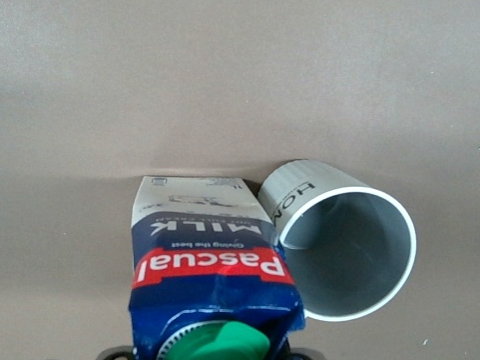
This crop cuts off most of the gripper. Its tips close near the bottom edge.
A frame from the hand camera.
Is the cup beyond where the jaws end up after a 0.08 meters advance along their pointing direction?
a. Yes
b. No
a
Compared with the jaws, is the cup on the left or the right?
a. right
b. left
a
